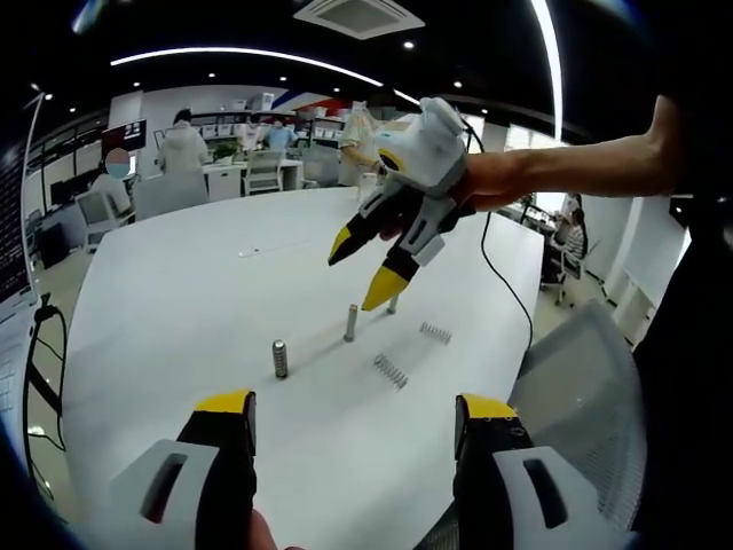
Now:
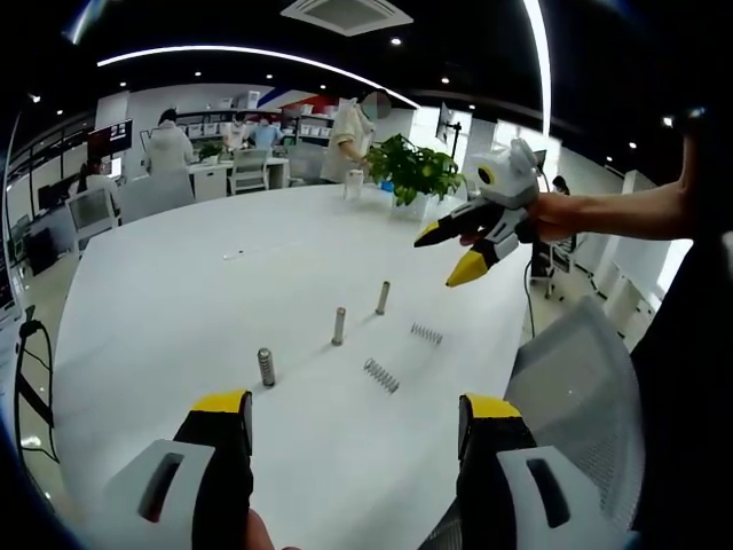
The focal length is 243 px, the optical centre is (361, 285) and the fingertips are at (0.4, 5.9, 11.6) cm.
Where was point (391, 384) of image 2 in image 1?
[400, 380]
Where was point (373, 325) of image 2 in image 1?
[384, 323]
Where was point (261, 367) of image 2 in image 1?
[275, 358]
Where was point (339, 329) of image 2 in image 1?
[351, 326]
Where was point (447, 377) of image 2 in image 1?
[453, 375]
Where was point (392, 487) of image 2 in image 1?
[393, 485]
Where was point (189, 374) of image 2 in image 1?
[200, 367]
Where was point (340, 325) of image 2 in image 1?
[352, 322]
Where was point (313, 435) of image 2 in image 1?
[321, 428]
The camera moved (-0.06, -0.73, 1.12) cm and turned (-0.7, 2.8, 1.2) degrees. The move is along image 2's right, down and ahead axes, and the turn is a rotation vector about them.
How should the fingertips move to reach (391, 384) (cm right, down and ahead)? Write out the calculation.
Match in image 1: (400, 380)
Lens distortion: small
With the camera's turn undone = (400, 380) rotated by (0.7, -2.8, -1.2) degrees = (390, 375)
Parallax in y = 375 - 384 = -9 px, too small to triangulate
Depth ≈ 28.5 cm
Right of the camera ≈ 3.8 cm
Down from the camera ≈ 12.4 cm
From the fingertips = (right, down, depth) - fingertips = (3.8, 12.4, 28.5) - (0.4, 5.9, 11.6) = (3.4, 6.5, 16.9) cm
If I closed now, would that point be between the fingertips? no
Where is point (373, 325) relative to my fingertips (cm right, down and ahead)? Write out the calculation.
Match in image 1: (384, 323)
Lens distortion: small
With the camera's turn undone = (384, 323) rotated by (0.7, -2.8, -1.2) degrees = (373, 319)
Parallax in y = 319 - 325 = -6 px, too small to triangulate
Depth ≈ 37.8 cm
Right of the camera ≈ 2.0 cm
Down from the camera ≈ 6.3 cm
From the fingertips = (right, down, depth) - fingertips = (2.0, 6.3, 37.8) - (0.4, 5.9, 11.6) = (1.6, 0.4, 26.2) cm
If I closed now, would that point be between the fingertips? no
